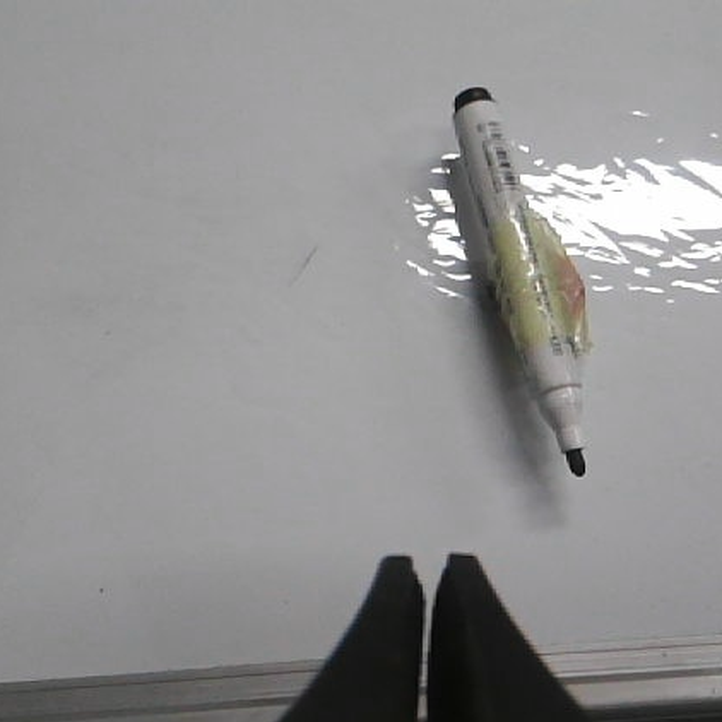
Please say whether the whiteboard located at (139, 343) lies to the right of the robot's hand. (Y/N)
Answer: N.
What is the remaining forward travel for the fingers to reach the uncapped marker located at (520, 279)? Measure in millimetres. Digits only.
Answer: 152
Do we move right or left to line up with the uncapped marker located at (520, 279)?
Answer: right
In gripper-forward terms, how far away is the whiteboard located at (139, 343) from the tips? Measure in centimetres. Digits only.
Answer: 16
